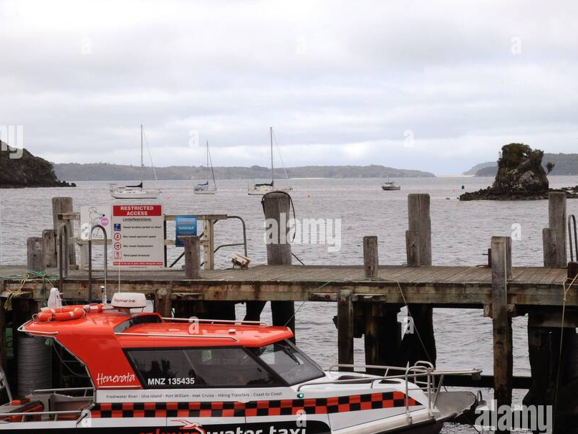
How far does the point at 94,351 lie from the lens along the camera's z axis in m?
13.2

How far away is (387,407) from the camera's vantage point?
1294cm

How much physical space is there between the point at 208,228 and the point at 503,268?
20.7 feet

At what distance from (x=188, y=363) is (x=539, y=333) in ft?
18.6

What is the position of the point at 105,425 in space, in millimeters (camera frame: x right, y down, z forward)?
(-2586, 2928, 13294)

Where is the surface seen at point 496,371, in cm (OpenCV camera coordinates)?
(315, 233, 1426)

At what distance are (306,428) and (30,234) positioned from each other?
184 ft

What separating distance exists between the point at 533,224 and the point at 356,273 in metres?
63.1

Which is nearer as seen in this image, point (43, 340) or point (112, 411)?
point (112, 411)

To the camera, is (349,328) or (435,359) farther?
(435,359)

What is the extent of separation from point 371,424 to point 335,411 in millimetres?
525

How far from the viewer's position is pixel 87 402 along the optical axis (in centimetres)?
1427

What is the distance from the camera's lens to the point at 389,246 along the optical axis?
54691 mm

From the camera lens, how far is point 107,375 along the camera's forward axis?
1314cm

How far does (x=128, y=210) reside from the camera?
17.7 metres

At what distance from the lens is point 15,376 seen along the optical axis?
17381 mm

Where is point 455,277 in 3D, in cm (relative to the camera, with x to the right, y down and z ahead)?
(279, 101, 1582)

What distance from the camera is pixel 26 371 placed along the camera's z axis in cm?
1551

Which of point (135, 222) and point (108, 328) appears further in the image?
point (135, 222)

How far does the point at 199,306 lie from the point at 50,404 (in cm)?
324

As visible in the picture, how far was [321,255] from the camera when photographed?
49724 millimetres
